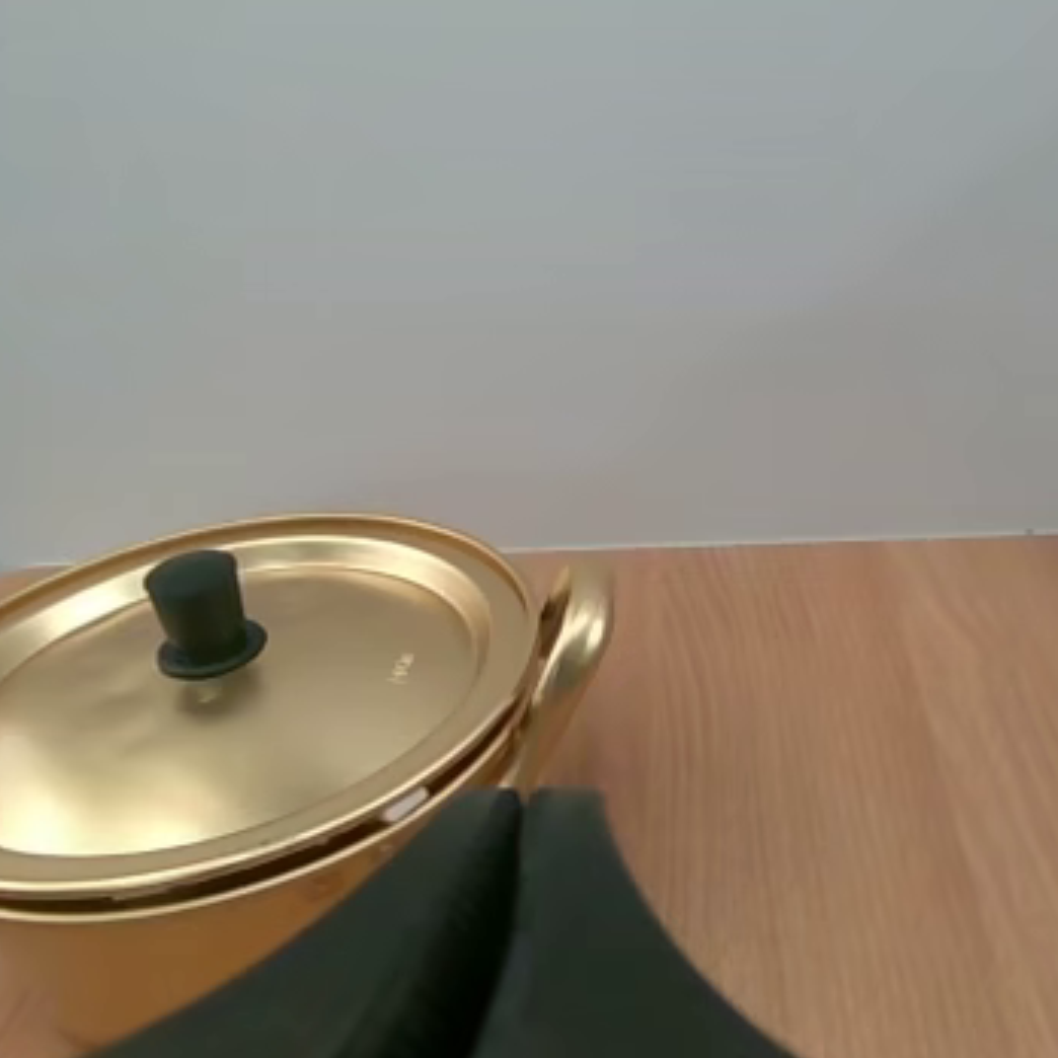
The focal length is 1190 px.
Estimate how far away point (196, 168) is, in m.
0.437
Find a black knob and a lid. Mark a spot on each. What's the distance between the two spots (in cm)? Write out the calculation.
Black knob: at (193, 588), depth ≈ 27.2 cm
Lid: at (214, 700), depth ≈ 26.8 cm
Offset across the image ≈ 2.6 cm
Depth offset = 27.2 - 26.8 = 0.4 cm
Total distance = sqrt(offset across the image^2 + depth offset^2) = sqrt(2.6^2 + 0.4^2) = 2.6 cm
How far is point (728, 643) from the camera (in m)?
0.431
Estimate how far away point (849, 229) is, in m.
0.441
